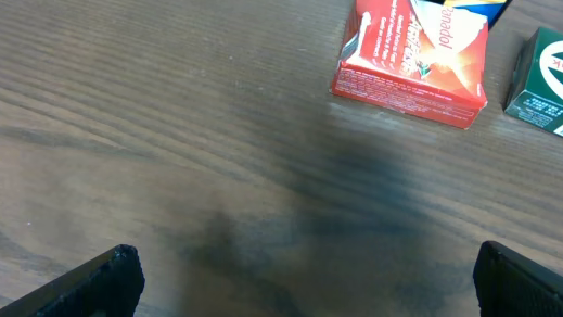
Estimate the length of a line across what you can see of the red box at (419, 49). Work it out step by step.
True size ≈ 7.1 cm
Endpoints: (404, 112), (431, 2)
Size in the image = √((431 - 404)² + (112 - 2)²) = 113 px
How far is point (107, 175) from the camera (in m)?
0.189
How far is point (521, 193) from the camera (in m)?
0.200
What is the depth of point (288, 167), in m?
0.198
